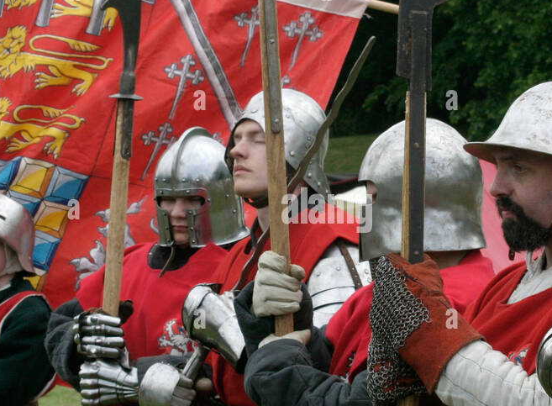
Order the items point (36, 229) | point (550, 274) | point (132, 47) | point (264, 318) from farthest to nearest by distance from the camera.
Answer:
point (36, 229) → point (132, 47) → point (264, 318) → point (550, 274)

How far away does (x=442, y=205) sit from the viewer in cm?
373

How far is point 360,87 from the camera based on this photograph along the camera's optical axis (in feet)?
85.4

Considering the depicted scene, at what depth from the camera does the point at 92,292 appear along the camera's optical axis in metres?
5.36

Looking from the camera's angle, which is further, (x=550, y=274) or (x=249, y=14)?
(x=249, y=14)

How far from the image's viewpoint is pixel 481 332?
320cm

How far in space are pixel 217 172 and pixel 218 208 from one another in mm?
145

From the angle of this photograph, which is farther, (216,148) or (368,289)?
(216,148)

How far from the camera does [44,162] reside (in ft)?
19.4

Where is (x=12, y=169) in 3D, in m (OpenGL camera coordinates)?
(-1.21, 0.15, -5.83)

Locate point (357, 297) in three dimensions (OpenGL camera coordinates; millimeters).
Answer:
(247, -285, -3800)

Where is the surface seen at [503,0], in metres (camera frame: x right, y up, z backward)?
(3.41, 3.03, -18.83)

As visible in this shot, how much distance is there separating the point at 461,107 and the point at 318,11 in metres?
14.6

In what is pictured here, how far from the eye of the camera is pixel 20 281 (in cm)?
578

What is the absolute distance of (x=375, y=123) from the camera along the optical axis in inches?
1105

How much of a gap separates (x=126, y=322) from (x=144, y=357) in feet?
1.01

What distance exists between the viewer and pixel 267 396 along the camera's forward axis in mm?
3585

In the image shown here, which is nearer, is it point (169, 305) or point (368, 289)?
point (368, 289)

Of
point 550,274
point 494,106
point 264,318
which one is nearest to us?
point 550,274

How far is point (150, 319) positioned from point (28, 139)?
132 cm

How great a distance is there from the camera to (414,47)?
3.22 m

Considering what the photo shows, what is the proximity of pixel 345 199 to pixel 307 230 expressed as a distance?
1.42 metres

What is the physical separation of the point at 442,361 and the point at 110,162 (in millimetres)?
3278
